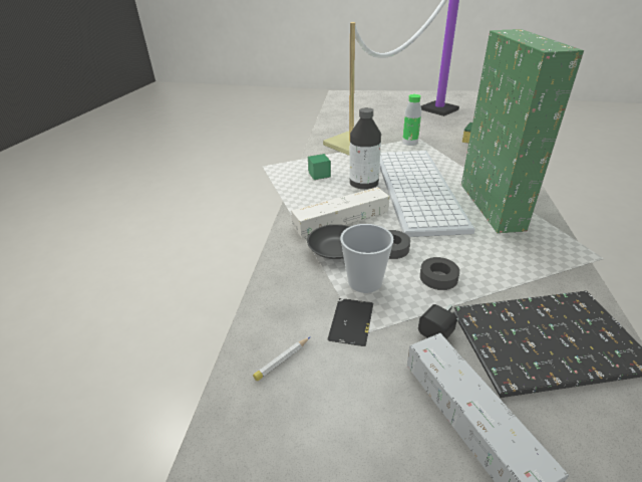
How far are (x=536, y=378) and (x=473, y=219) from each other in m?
0.371

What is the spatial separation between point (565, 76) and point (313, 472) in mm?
628

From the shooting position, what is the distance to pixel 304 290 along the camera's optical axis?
2.133 ft

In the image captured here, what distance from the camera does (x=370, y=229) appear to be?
644 mm

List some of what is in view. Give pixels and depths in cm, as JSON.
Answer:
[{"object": "bottle", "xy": [412, 121], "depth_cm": 106.4}, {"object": "keyboard", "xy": [422, 196], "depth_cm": 84.9}, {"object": "cup", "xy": [366, 264], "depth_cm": 59.5}]

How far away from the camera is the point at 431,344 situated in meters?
0.504

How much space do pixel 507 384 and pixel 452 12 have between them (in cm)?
106.2

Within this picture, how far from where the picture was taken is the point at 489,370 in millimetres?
507

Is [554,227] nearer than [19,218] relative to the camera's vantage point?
Yes

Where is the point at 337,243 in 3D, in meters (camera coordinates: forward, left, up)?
(0.742, -0.030, -0.005)

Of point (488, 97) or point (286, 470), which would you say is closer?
point (286, 470)

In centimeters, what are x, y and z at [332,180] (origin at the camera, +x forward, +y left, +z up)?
(95.3, -2.7, 14.1)

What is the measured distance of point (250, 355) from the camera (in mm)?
549

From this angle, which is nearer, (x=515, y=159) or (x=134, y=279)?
(x=515, y=159)

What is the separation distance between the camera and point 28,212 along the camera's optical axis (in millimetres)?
2288

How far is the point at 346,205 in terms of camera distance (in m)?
0.787

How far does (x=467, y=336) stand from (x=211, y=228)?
172.4cm

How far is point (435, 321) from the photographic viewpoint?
1.773 ft
